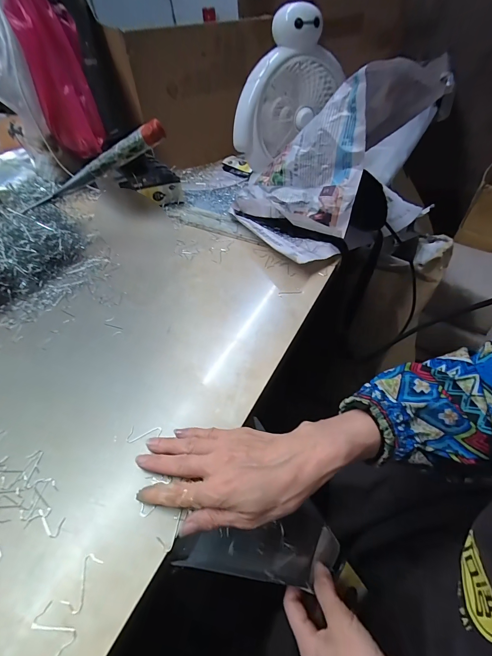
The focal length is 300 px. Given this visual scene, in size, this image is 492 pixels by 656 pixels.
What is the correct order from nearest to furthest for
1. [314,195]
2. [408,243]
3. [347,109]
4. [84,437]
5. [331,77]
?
[84,437], [347,109], [314,195], [331,77], [408,243]

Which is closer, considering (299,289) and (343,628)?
(343,628)

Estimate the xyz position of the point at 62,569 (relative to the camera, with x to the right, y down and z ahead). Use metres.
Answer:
(-0.153, 0.201, 0.251)

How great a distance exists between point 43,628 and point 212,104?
941 millimetres

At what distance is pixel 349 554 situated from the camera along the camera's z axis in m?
0.411

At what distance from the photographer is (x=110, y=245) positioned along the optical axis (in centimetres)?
55.8

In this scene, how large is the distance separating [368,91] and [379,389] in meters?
0.427

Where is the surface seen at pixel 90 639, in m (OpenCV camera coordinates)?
(-0.115, 0.231, 0.223)

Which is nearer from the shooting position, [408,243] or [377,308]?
[377,308]

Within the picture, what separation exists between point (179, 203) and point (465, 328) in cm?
93.7

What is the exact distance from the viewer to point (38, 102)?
564 mm

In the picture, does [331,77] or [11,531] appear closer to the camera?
[11,531]

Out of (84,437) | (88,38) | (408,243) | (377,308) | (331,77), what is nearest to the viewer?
(84,437)

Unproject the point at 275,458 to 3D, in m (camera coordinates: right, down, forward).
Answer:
(0.025, 0.112, 0.259)

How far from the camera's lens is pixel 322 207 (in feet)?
1.590

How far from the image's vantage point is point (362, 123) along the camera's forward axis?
413 mm

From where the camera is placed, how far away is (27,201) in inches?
19.90

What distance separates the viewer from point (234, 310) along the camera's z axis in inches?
17.01

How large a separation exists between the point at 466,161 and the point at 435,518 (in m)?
1.349

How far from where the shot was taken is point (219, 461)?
0.875 ft

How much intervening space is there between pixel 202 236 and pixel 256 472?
0.436m

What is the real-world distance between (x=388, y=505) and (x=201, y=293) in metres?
0.412

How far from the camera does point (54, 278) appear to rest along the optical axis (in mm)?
494
